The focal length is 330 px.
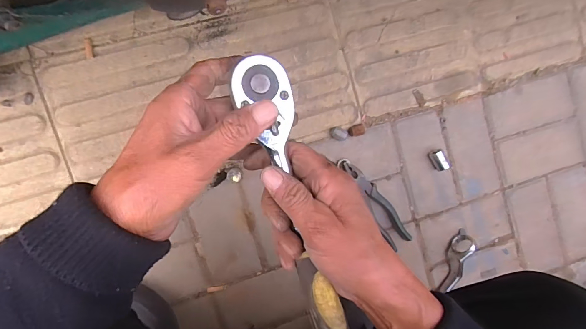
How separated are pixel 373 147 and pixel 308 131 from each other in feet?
0.41

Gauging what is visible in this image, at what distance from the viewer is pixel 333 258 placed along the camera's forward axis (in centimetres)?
22.1

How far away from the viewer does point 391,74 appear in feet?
2.01

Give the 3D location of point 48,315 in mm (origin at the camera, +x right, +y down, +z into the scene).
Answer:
(-124, 77, 171)

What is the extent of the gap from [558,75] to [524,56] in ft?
0.33

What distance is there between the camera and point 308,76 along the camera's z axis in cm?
59.6

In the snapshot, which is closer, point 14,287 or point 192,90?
point 14,287

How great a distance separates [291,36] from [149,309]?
50.8 centimetres

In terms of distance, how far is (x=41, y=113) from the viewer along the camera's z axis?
1.765 ft

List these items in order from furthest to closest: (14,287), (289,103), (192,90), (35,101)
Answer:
(35,101)
(289,103)
(192,90)
(14,287)

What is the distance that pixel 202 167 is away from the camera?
0.642 ft

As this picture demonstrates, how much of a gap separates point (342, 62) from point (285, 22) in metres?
0.12

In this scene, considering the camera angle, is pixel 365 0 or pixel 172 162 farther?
pixel 365 0

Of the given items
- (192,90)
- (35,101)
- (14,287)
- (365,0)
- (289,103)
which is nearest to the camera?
(14,287)

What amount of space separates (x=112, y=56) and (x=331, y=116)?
377mm

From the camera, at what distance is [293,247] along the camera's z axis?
24.6cm

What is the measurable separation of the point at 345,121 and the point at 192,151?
44.2 centimetres

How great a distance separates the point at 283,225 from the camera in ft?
0.81

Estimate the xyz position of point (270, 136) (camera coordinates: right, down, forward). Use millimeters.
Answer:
(-16, -20, 247)

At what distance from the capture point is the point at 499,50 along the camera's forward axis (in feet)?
2.09

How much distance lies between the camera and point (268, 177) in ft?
0.80

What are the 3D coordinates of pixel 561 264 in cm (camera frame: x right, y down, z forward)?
(57.0, 21.3, 68.1)

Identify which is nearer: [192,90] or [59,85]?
[192,90]
